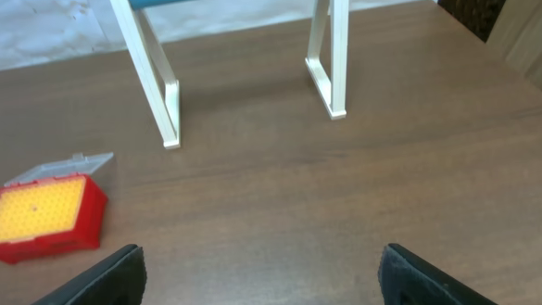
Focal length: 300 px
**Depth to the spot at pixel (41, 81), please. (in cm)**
Approx. 63.8 cm

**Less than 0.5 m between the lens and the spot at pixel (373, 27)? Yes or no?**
No

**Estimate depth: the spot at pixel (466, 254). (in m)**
Approx. 0.368 m

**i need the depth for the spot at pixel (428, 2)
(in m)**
Approx. 0.738 m

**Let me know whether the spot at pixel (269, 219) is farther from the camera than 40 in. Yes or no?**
No

